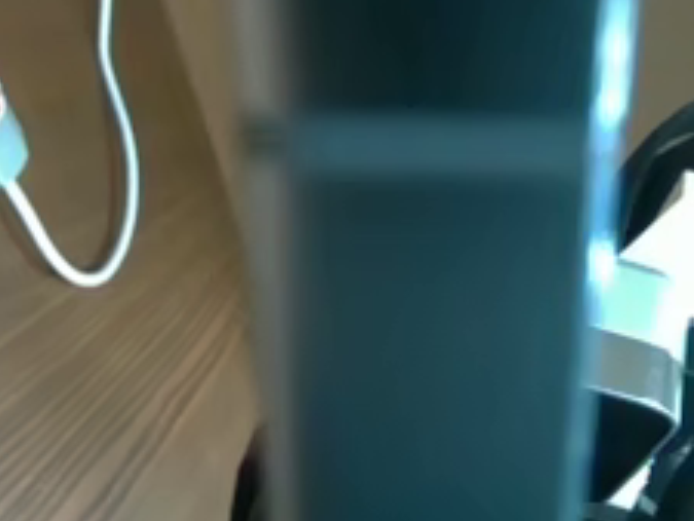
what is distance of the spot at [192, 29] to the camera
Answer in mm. The depth is 992 millimetres.
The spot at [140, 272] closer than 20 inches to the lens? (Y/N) N.
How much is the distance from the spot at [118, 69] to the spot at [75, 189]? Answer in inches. Just about 6.2 inches.
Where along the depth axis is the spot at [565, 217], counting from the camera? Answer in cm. Around 4.7 centimetres.
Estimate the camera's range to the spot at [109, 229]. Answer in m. 0.755 metres from the camera.
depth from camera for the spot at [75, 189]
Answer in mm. It's roughly 720 millimetres from the lens.
